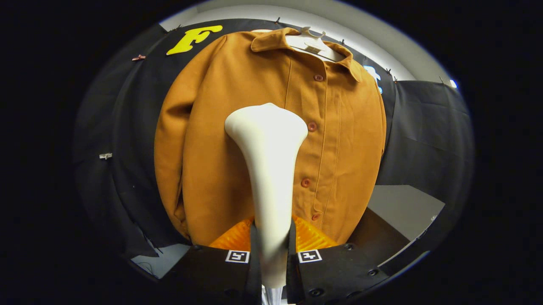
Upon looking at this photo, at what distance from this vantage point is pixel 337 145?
8.08 inches

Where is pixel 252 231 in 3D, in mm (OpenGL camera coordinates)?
(-19, -73, -104)

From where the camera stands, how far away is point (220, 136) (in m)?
0.162

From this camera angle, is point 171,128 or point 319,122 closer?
point 171,128

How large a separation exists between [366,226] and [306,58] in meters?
0.385

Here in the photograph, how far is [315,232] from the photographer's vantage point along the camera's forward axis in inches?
3.84

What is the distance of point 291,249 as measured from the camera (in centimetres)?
7.7

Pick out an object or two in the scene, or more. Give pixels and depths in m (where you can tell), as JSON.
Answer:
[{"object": "jacket", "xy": [218, 150], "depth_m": 0.164}, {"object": "steamer", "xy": [269, 170], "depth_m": 0.113}, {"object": "hanger", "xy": [316, 42]}]

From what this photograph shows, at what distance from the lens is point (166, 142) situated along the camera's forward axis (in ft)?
0.478

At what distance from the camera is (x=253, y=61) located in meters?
0.157

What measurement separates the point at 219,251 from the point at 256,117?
0.128 metres

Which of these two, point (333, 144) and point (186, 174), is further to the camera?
point (333, 144)

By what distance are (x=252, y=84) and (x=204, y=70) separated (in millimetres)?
86

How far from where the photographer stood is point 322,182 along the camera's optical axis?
0.208 m

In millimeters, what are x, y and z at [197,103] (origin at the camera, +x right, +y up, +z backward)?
(-100, 82, -148)

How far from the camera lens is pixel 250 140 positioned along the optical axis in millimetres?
119

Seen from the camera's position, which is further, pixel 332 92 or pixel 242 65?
pixel 332 92

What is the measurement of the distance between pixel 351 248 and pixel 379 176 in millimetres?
1093
